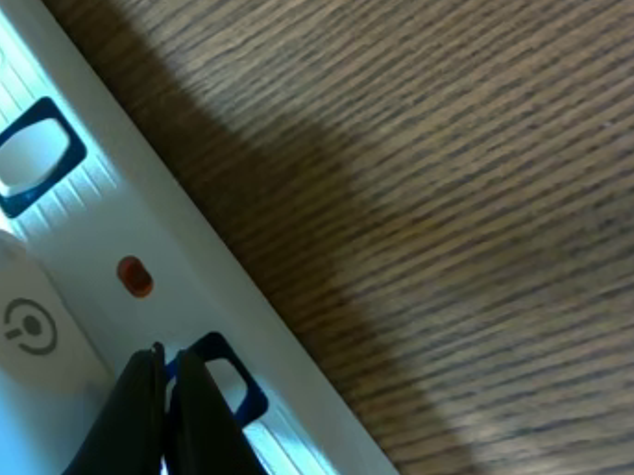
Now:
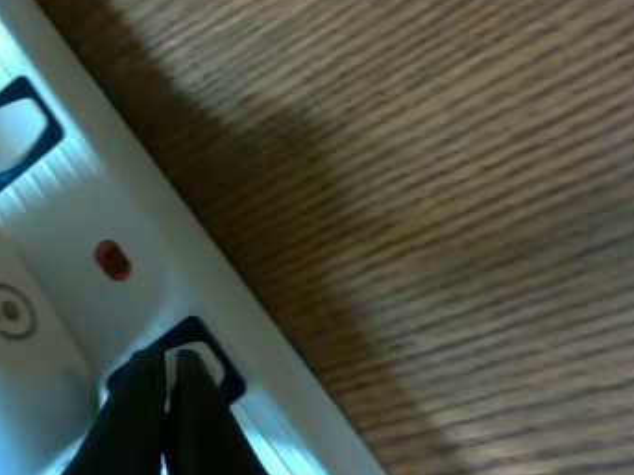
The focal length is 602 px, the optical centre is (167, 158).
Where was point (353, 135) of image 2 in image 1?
[371, 145]
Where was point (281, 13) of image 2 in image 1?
[296, 30]
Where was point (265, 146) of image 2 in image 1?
[283, 159]
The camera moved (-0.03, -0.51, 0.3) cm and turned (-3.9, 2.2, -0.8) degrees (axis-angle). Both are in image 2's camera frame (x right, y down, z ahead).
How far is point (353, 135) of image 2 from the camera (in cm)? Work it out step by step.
Same point in image 1: (371, 145)
Lens distortion: small
With the camera's turn undone = (371, 145) rotated by (3.9, -2.2, 0.8) degrees = (347, 107)
Disparity in y = 107 - 135 = -28 px
Pixels from centre = 107 - 158 = -51 px
Depth = (focal length * move down - pixels from centre * move ahead) / disparity = (602 * (-0.51) - (-51) * 0.3) / (-28) = (-307.02 - (-15.3)) / (-28) = -291.72 / (-28) = 10.4 cm
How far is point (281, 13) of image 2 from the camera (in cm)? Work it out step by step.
Same point in image 1: (296, 30)
Lens distortion: small
With the camera's turn undone = (296, 30) rotated by (3.9, -2.2, 0.8) degrees = (276, -11)
Disparity in y = -11 - 13 = -24 px
Pixels from centre = -11 - 158 = -169 px
Depth = (focal length * move down - pixels from centre * move ahead) / disparity = (602 * (-0.51) - (-169) * 0.3) / (-24) = (-307.02 - (-50.7)) / (-24) = -256.32 / (-24) = 10.7 cm
